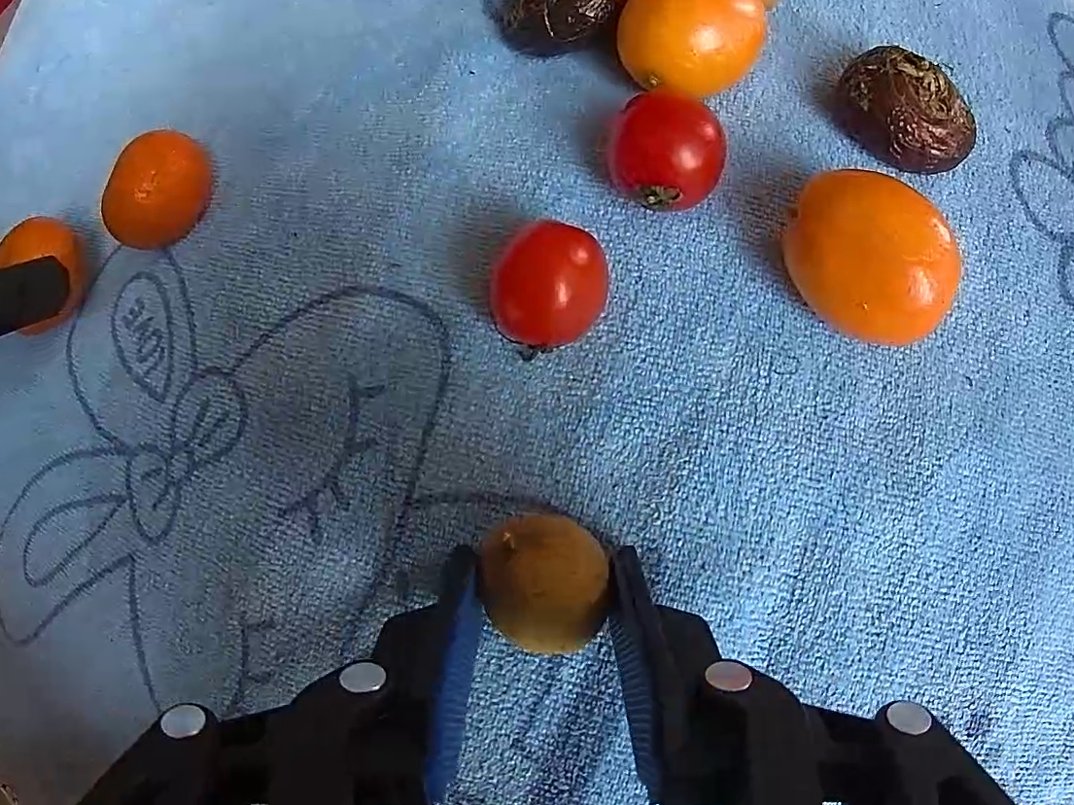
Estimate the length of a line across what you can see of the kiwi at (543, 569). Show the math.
Real size ≈ 2.8 cm
Edges: (543, 513), (543, 653)
Apparent size = 653 - 513 = 140 px
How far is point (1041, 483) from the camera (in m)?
0.110
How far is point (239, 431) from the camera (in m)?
0.143
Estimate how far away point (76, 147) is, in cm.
17.2
